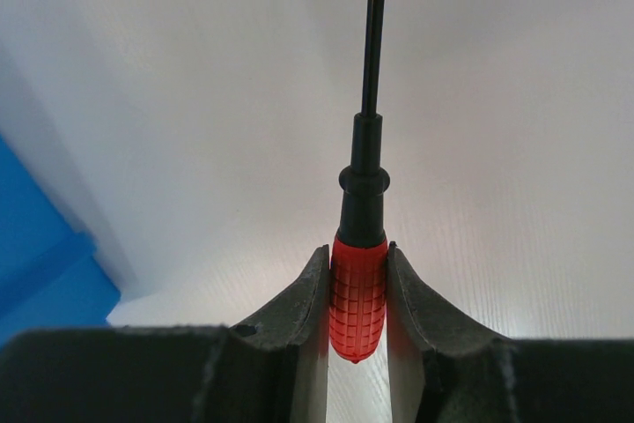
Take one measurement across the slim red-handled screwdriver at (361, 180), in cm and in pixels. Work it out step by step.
Actual span ≈ 1.5 cm
Edge pixels: (339, 180), (388, 182)
Span in the image = √((388 - 339)² + (182 - 180)²) = 49 px
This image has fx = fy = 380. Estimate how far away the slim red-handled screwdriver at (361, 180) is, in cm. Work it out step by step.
Depth = focal length × actual span / span in the image = 380 × 1.5 / 49 = 11.6 cm
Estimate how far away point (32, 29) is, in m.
0.204
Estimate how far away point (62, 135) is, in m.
0.227
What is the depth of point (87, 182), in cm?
23.8
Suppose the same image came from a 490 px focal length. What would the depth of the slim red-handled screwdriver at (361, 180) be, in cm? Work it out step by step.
Depth = focal length × actual span / span in the image = 490 × 1.5 / 49 = 15.0 cm
